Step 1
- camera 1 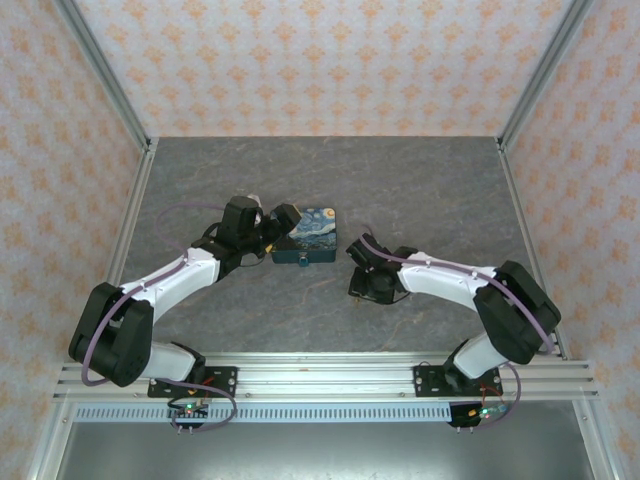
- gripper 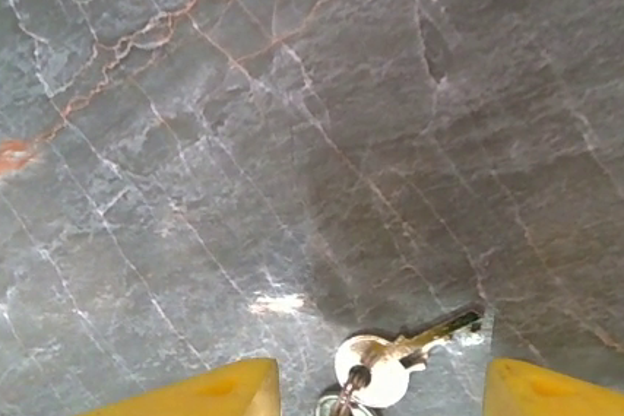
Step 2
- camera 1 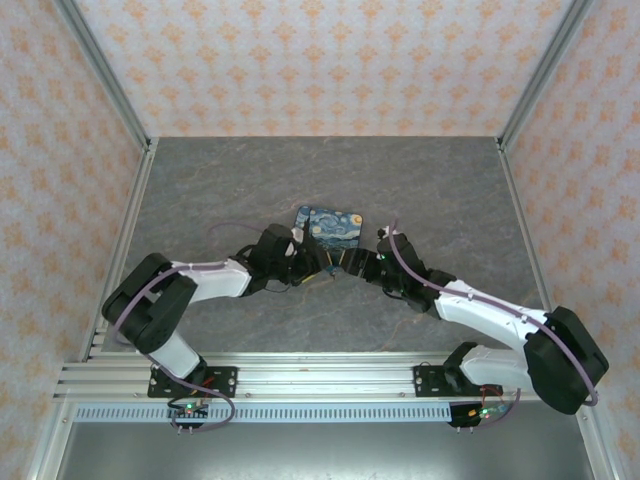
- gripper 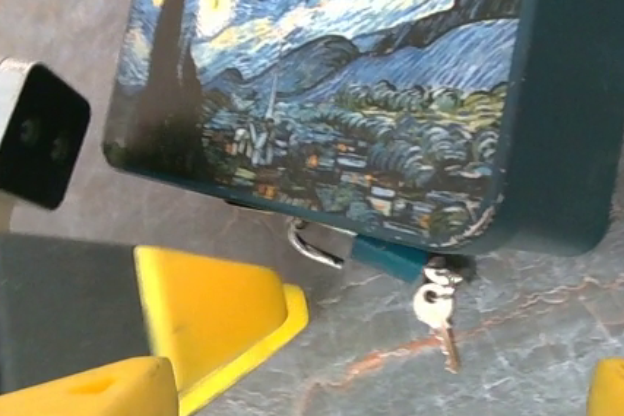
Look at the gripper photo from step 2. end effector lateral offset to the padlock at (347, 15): Left: 0.9 cm.
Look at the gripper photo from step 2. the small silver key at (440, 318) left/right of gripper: Right.
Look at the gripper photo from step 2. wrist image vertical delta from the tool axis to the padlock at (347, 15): Up: 4.4 cm.
